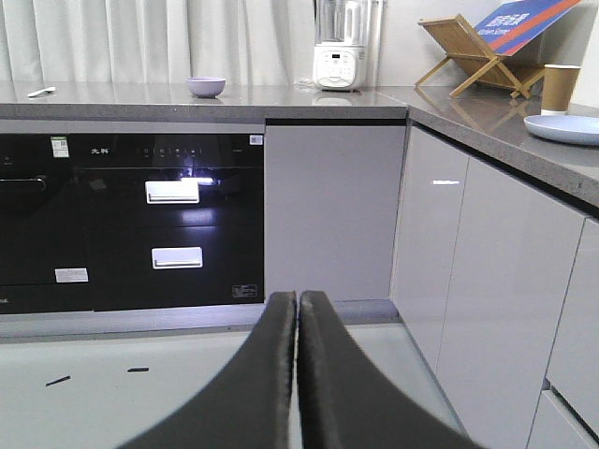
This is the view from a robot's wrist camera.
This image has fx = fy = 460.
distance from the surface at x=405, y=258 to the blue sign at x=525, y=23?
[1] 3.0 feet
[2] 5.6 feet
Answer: 1
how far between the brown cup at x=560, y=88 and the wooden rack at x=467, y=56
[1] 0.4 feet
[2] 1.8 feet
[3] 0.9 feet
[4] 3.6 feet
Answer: 2
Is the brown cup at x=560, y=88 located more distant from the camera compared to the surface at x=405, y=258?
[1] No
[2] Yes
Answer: 1
